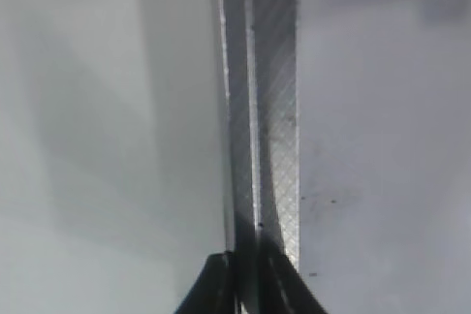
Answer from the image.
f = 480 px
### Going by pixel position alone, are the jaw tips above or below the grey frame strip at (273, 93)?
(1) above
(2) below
(2)

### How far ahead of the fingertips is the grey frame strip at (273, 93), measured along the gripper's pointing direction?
8 millimeters.

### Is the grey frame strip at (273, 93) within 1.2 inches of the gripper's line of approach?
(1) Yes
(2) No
(2)

